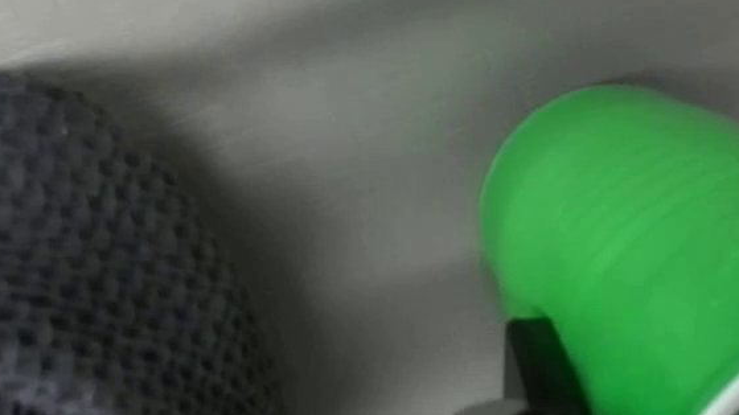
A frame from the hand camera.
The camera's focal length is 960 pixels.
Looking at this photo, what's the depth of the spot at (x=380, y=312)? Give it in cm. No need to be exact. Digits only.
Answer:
25
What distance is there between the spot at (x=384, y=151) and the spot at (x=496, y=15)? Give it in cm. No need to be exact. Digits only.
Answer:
4
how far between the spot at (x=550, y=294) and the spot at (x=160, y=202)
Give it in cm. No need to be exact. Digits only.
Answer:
8
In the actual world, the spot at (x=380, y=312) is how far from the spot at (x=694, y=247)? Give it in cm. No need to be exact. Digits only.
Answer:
12
